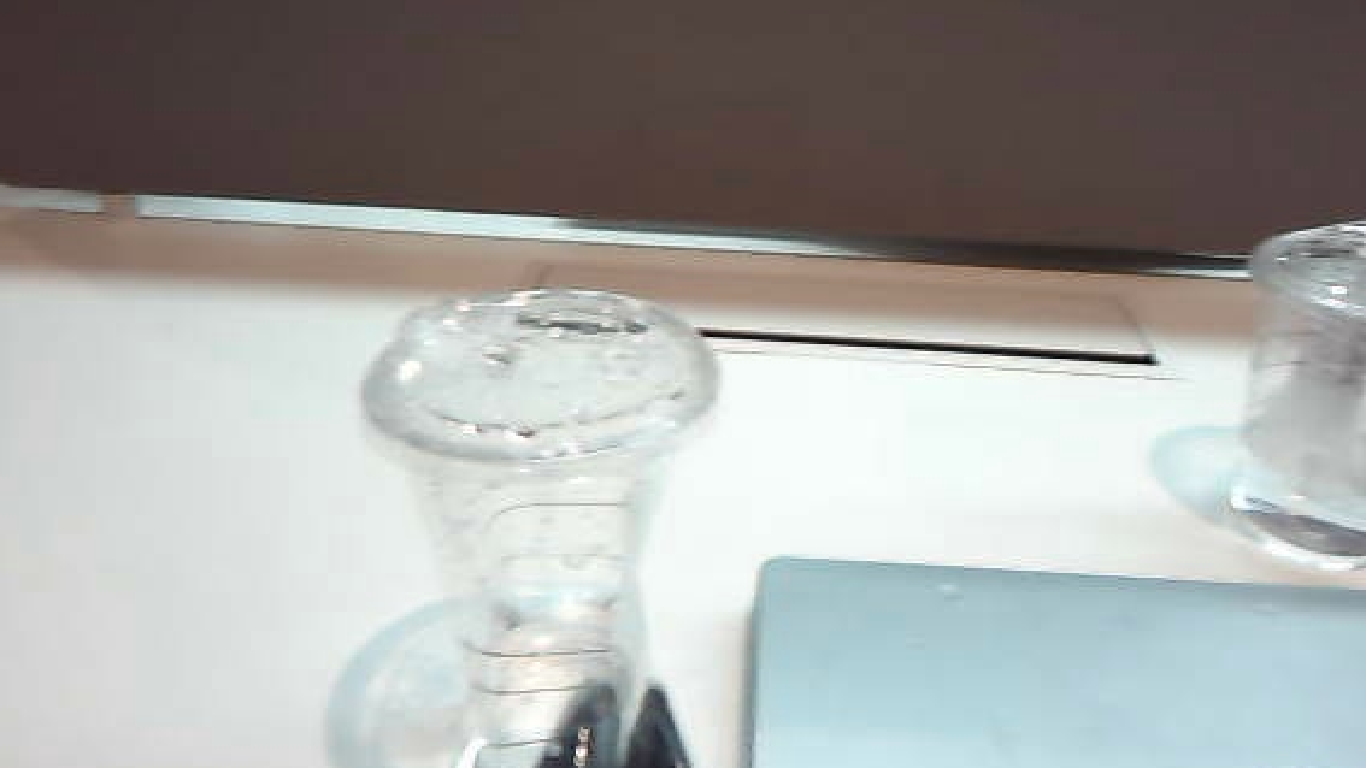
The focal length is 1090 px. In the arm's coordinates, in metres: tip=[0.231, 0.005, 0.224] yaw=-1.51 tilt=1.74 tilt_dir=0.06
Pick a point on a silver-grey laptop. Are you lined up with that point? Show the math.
Silver-grey laptop: pixel (993, 716)
Going straight down, the gripper lands: below the image
Gap right in the image ≈ 0.097 m
Gap up in the image ≈ 0.212 m
Image right, in the arm's axes = (cos(yaw), sin(yaw)) = (cos(-1.51), sin(-1.51)) = (0.061, -0.998)
Image up, in the arm's axes = (-sin(yaw), cos(yaw)) = (0.998, 0.061)
Move = gap right × image right + gap up × image up = 0.097 × (0.061, -0.998) + 0.212 × (0.998, 0.061) = (0.217, -0.084) m
Goal = tip + move = (0.231, 0.005) + (0.217, -0.084) = (0.448, -0.079) m
Length of the move = √(0.217² + (-0.084)²) = 0.233 m
Lined up (within 0.02 m)? 0.233 ≥ 0.02, so no
